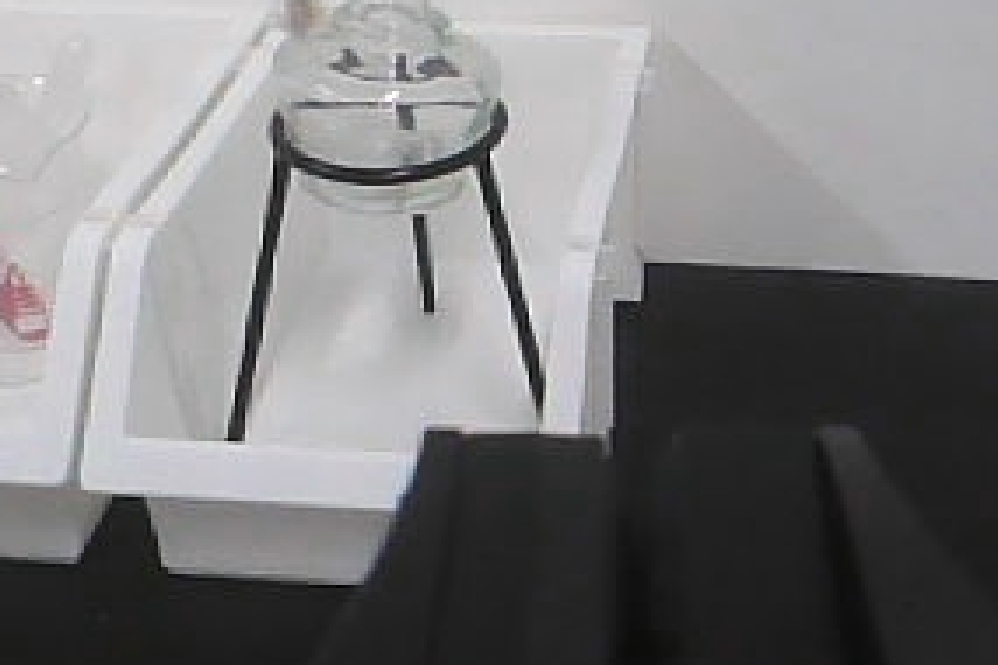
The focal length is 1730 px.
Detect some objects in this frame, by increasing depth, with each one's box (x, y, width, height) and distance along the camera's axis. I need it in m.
1. black metal tripod stand: [228, 102, 315, 339]; 0.585 m
2. white plastic tray: [81, 28, 567, 553]; 0.686 m

